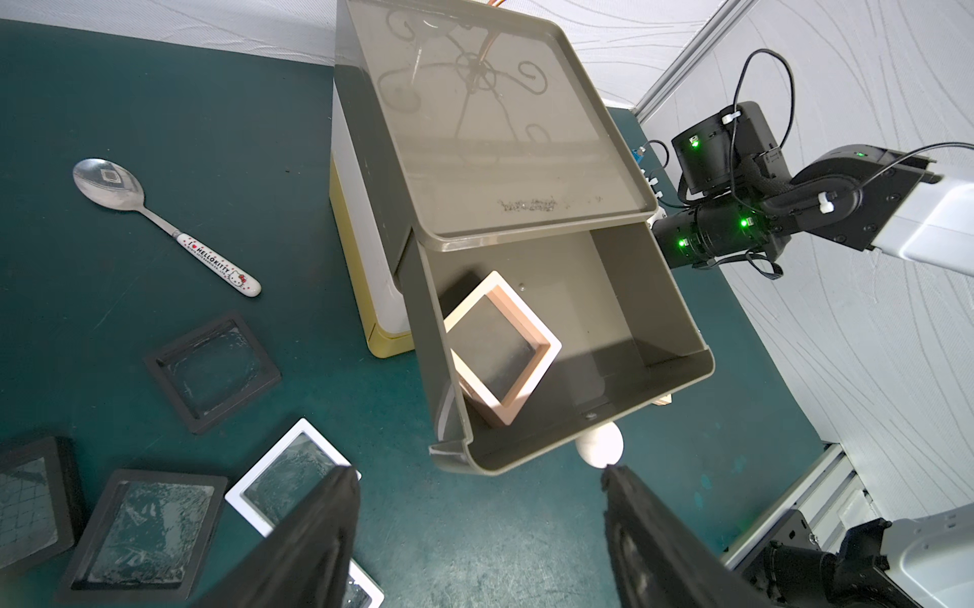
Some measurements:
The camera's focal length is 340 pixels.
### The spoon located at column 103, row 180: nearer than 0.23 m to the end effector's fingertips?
No.

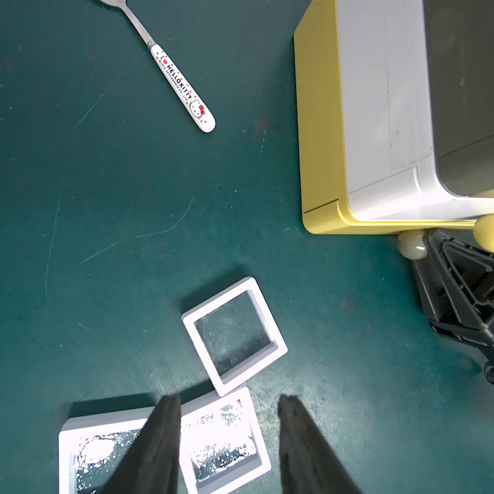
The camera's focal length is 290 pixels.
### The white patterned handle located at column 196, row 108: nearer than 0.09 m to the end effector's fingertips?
No.

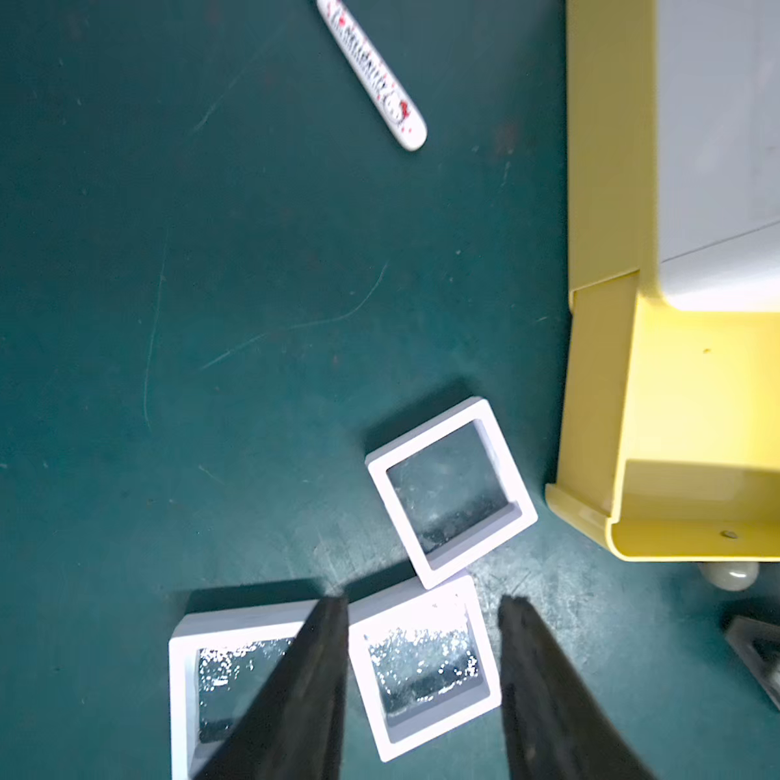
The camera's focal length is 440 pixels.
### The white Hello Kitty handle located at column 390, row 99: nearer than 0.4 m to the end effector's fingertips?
Yes.

